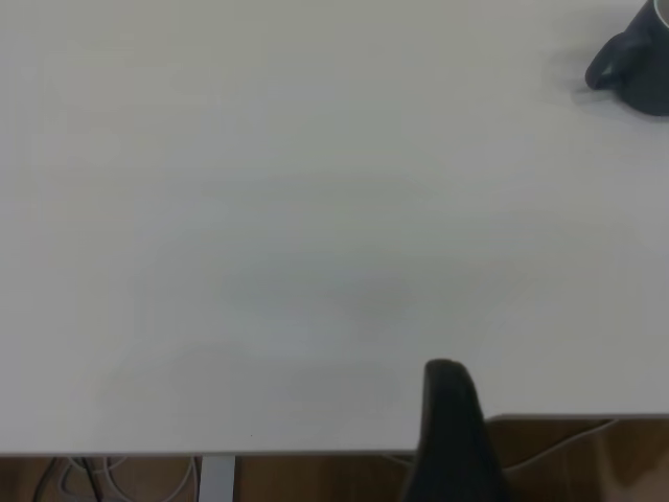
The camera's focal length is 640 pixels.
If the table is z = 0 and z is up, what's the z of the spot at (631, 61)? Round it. 5 cm
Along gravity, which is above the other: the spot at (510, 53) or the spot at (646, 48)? the spot at (646, 48)
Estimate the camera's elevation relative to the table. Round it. 47 cm
